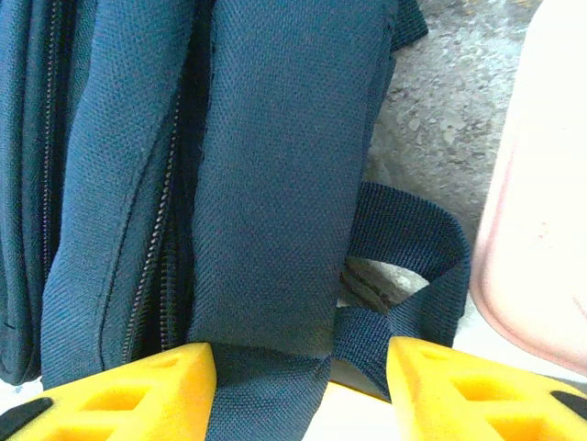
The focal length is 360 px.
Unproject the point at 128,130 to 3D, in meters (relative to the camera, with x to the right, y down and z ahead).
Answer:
(-0.034, -0.018, 0.073)

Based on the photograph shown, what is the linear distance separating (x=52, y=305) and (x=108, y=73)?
57 millimetres

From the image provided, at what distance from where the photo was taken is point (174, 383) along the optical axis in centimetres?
7.0

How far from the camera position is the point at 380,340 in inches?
4.33

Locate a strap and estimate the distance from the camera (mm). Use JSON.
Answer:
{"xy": [275, 184], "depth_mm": 79}

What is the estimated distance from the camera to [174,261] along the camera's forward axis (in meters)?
0.088

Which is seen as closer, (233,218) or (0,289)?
(233,218)

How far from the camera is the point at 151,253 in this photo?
0.273ft

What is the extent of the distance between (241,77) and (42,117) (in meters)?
0.062

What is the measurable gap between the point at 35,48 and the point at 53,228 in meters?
0.049

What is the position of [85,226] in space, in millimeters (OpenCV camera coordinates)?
(-47, 1, 79)

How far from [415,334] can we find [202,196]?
71 millimetres

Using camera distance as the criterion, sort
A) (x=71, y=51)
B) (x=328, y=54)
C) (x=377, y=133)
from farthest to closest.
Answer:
(x=377, y=133)
(x=71, y=51)
(x=328, y=54)

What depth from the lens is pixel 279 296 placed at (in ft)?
0.284

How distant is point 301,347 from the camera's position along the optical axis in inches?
3.66

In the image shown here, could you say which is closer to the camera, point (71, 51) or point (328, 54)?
point (328, 54)

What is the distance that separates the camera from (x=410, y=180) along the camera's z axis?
0.126m

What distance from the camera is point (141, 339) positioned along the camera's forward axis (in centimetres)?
9.2
